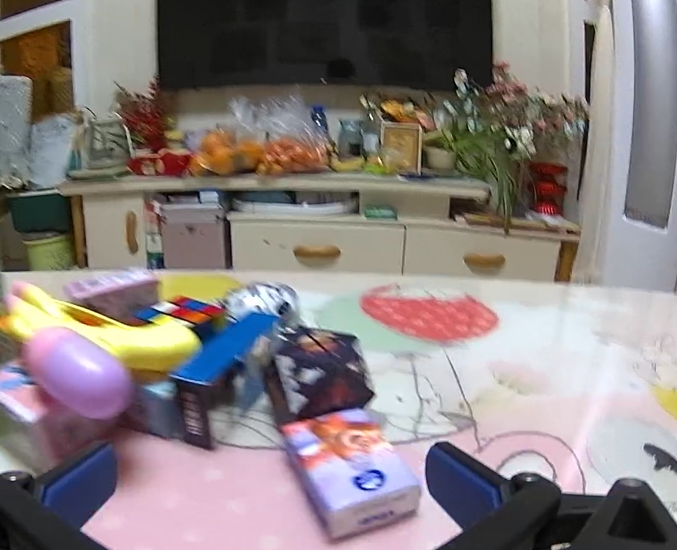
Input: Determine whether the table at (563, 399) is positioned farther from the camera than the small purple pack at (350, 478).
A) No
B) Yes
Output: B)
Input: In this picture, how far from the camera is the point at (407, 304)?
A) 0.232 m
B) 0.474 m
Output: B)
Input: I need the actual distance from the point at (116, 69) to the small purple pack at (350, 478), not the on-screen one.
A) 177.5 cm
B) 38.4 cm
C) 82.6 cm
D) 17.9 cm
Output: A)
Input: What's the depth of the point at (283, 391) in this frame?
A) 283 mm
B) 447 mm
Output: A)
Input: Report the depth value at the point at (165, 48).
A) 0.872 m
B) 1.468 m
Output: B)
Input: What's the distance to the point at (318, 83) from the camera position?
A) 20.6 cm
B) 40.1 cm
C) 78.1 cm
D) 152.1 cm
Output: D)
